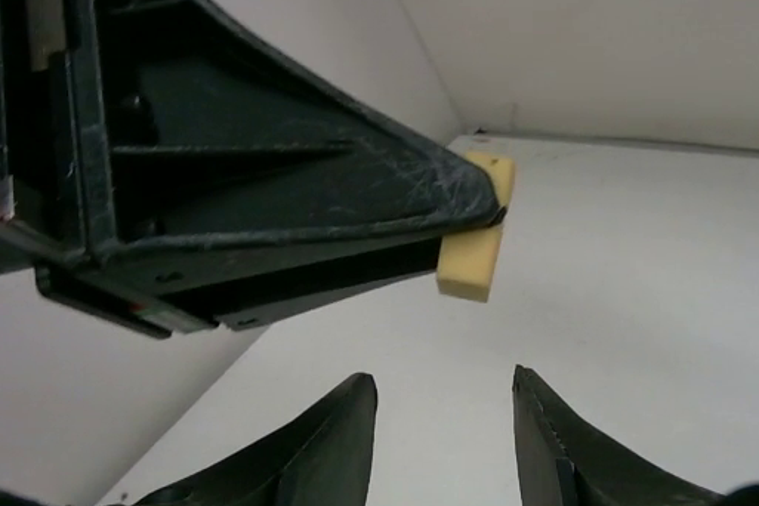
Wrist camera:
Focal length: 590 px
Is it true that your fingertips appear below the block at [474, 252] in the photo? Yes
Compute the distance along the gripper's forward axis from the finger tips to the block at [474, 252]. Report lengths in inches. 0.7
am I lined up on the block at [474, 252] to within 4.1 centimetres Yes
